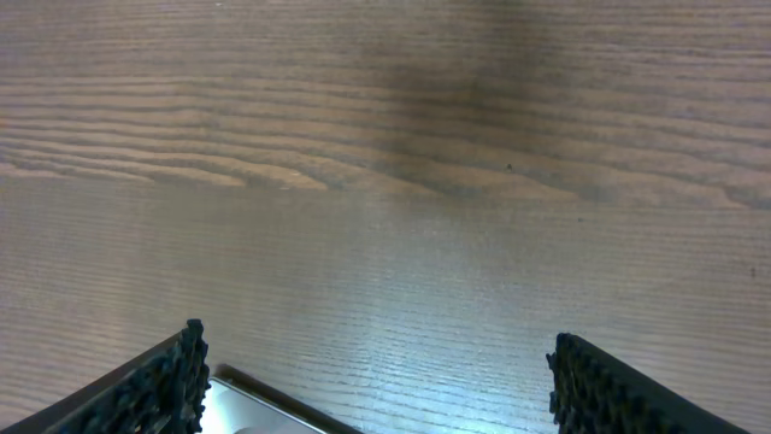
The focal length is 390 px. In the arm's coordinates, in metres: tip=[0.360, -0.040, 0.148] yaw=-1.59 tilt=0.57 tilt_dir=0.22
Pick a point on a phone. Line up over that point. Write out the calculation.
Phone: at (247, 409)
Where the gripper would land: (423, 294)
Gap right in the image ≈ -0.118 m
Gap up in the image ≈ -0.079 m
Image right, in the arm's axes = (cos(yaw), sin(yaw)) = (cos(-1.59), sin(-1.59)) = (-0.019, -1.000)
Image up, in the arm's axes = (-sin(yaw), cos(yaw)) = (1.000, -0.019)
Move = gap right × image right + gap up × image up = -0.118 × (-0.019, -1.000) + (-0.079) × (1.000, -0.019) = (-0.077, 0.120) m
Target = tip + move = (0.360, -0.040) + (-0.077, 0.120) = (0.283, 0.080) m
Length of the move = √((-0.077)² + 0.120²) = 0.143 m
Already lined up (within 0.02 m)? 0.143 ≥ 0.02, so no
